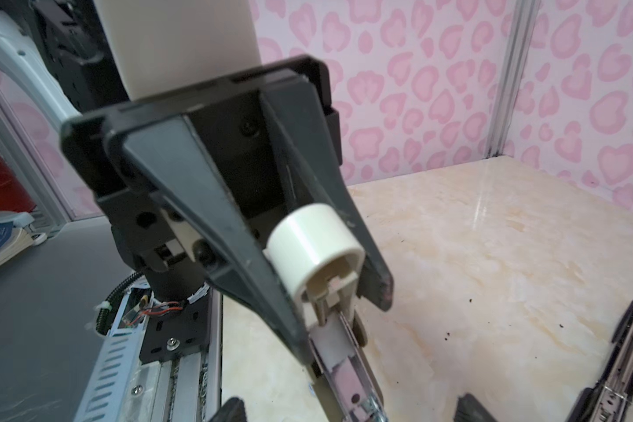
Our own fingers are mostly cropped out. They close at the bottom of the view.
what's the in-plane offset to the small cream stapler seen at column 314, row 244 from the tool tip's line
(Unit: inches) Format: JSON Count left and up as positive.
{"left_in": 0.3, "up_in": 2.2}
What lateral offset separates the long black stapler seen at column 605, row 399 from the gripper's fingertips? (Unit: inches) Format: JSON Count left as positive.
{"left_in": -8.6}
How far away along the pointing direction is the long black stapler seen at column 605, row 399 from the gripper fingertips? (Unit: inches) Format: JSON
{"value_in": 4.1}
